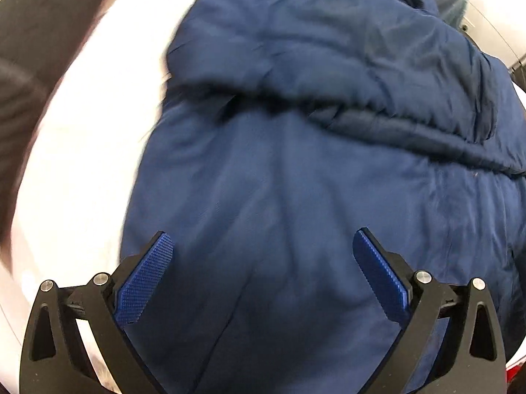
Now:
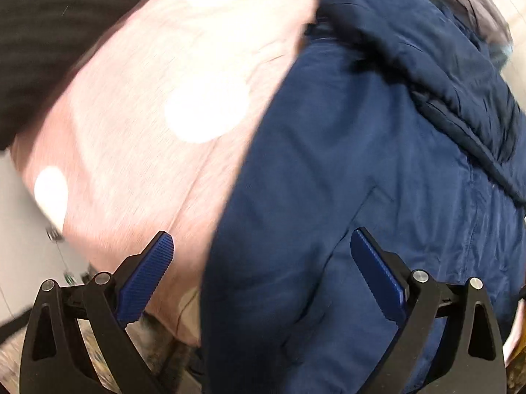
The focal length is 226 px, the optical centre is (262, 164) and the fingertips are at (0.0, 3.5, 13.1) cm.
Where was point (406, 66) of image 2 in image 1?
[277, 88]
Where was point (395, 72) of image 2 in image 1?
[273, 99]
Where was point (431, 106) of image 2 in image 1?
[344, 119]
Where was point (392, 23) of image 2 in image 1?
[264, 32]
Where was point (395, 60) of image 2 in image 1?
[260, 88]
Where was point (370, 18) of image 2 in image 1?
[214, 48]
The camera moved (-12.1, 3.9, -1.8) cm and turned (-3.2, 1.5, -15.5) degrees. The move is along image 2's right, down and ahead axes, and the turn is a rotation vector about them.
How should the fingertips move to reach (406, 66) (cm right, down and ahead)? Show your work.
Same point in image 1: (277, 88)
Lens distortion: too large to triangulate
Depth by eye ≈ 17.9 cm
Right of the camera ≈ 14.7 cm
Down from the camera ≈ -10.1 cm
Offset = (right, down, depth) - fingertips = (14.7, -10.1, 17.9) - (0.0, 3.5, 13.1) = (14.7, -13.6, 4.8) cm
If I closed now, would that point be between the fingertips? no
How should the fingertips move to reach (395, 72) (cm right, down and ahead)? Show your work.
Same point in image 1: (273, 99)
Lens distortion: too large to triangulate
Depth by eye ≈ 19.3 cm
Right of the camera ≈ 14.1 cm
Down from the camera ≈ -9.8 cm
Offset = (right, down, depth) - fingertips = (14.1, -9.8, 19.3) - (0.0, 3.5, 13.1) = (14.1, -13.3, 6.2) cm
If I closed now, would that point be between the fingertips? no
